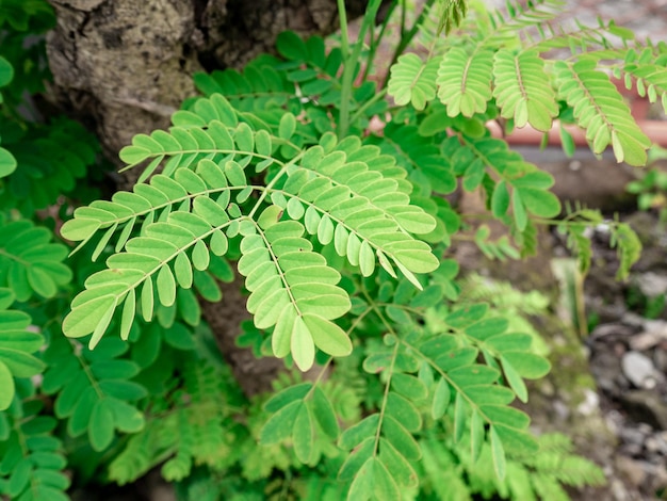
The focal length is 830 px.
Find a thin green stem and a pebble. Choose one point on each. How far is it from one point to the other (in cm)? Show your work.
Thin green stem: at (274, 183), depth ≈ 44.9 cm
Pebble: at (638, 369), depth ≈ 95.0 cm
Offset in the image plane ≈ 42.0 cm
Depth offset = 95.0 − 44.9 = 50.1 cm
Distance = √(offset in the image plane² + depth offset²) = √(42.0² + 50.1²) = 65.4 cm
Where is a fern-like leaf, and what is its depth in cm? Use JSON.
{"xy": [293, 292], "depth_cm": 40.2}
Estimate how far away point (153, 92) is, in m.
0.537
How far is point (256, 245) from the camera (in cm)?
41.7
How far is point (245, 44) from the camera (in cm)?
56.9
